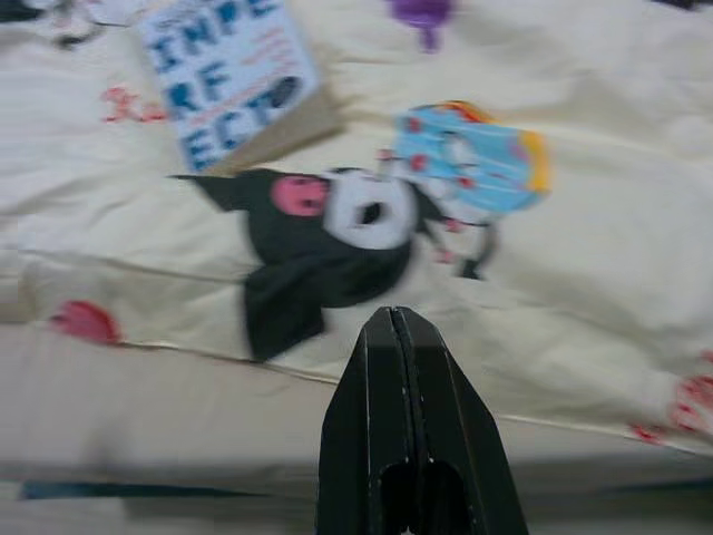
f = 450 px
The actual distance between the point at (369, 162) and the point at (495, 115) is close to 113 millimetres.
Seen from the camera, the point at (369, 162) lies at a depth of 368 millimetres.
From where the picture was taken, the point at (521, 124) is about 371 millimetres away.
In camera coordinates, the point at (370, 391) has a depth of 76 millimetres.
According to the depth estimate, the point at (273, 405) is 334 millimetres from the camera.
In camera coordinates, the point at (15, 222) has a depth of 336 millimetres.
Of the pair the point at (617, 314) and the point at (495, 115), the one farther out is the point at (495, 115).
